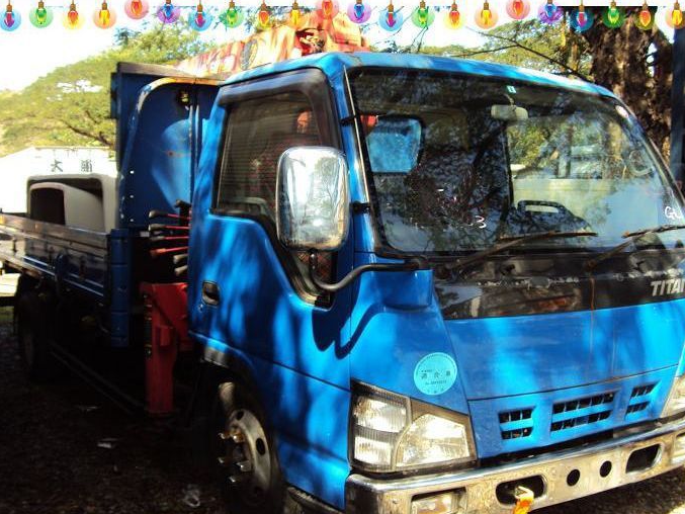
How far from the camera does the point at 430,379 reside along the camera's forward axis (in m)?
2.73

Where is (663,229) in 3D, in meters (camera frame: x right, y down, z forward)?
(1.45, -0.13, 3.42)

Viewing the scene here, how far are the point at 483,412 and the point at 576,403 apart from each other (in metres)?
0.48

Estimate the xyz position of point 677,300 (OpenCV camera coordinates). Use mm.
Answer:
(1512, 194, 3415)

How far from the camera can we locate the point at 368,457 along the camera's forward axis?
275cm

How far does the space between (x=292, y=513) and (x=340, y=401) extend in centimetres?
78

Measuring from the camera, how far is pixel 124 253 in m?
4.65

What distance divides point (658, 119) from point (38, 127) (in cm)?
3655

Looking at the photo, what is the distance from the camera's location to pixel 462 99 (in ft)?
11.0

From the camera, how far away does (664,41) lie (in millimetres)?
8505

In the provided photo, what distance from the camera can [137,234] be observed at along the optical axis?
4.81 metres

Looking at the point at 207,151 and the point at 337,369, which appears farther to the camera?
the point at 207,151

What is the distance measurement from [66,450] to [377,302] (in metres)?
3.17

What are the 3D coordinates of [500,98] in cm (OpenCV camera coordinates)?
(72, -72, 346)

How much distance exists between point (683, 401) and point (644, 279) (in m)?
0.64

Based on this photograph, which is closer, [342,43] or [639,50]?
[342,43]

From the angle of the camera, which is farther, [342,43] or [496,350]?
[342,43]

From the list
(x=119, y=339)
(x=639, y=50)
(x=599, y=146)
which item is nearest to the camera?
(x=599, y=146)

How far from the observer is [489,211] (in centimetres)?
312

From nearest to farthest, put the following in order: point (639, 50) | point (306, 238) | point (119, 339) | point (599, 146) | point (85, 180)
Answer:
1. point (306, 238)
2. point (599, 146)
3. point (119, 339)
4. point (85, 180)
5. point (639, 50)

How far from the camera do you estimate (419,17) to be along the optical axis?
503cm

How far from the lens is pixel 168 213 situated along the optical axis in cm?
485

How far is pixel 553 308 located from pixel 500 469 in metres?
0.68
